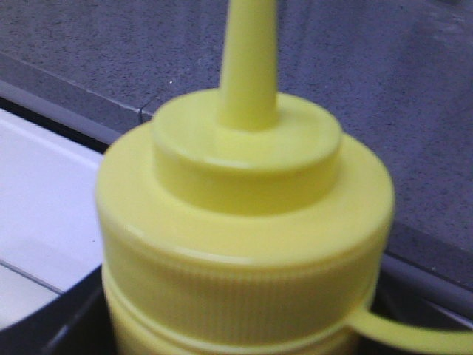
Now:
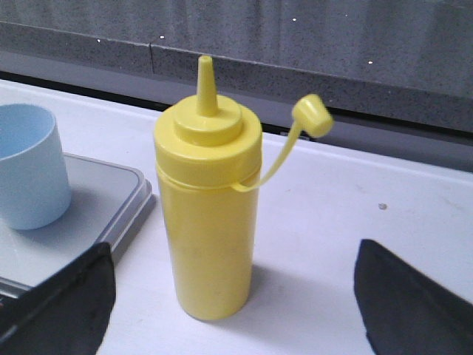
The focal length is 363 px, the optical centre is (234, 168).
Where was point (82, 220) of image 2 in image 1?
out of view
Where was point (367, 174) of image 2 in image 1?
hidden
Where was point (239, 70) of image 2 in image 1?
hidden
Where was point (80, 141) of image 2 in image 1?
[35, 213]
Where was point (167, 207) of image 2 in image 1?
out of view
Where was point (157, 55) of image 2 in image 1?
hidden
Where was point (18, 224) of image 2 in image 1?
out of view
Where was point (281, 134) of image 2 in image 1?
hidden
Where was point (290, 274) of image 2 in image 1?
out of view
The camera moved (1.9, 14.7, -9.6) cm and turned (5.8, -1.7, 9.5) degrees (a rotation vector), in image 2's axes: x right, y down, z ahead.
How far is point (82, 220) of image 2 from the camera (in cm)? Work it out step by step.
In image 1: out of view, so can't triangulate
Estimated depth: about 31.1 cm
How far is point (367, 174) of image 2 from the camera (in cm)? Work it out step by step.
In image 1: hidden, so can't triangulate
Estimated depth: about 42.3 cm
